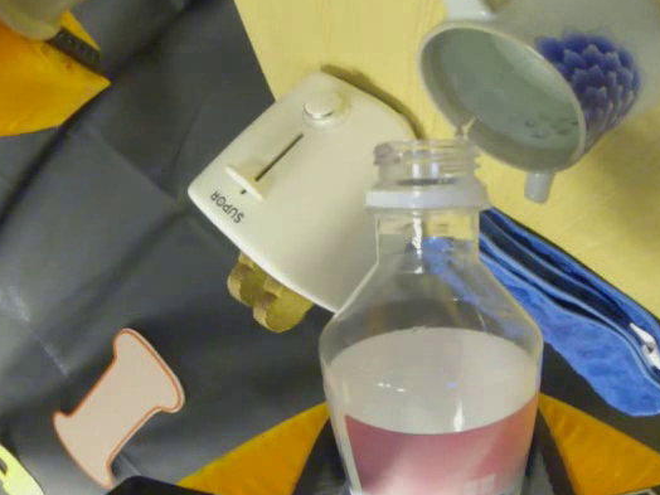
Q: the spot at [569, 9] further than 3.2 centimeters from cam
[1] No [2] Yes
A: 2
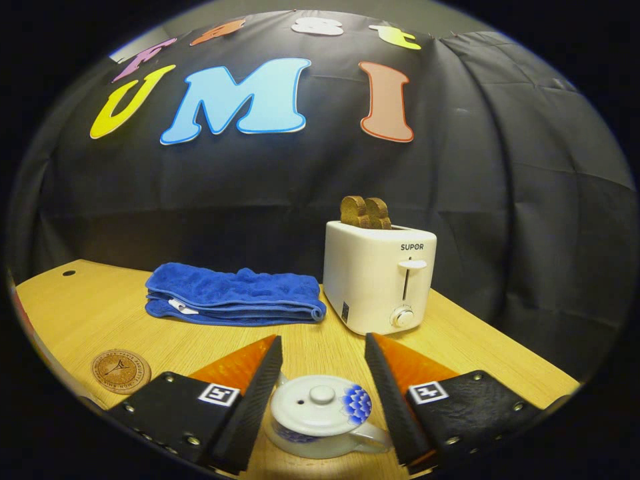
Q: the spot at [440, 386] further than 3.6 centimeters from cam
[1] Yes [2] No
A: 1
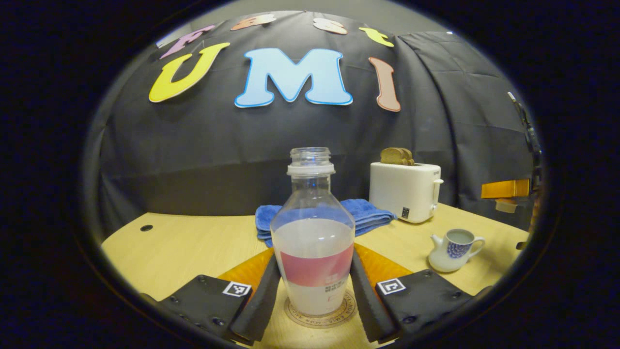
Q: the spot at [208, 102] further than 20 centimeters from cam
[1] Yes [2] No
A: 1
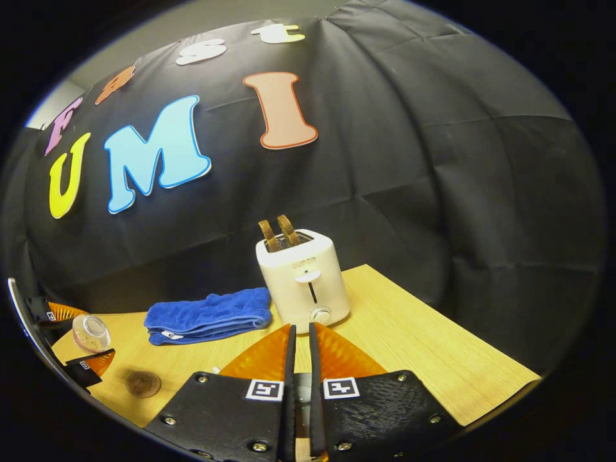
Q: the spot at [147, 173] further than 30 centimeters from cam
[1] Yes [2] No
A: 1
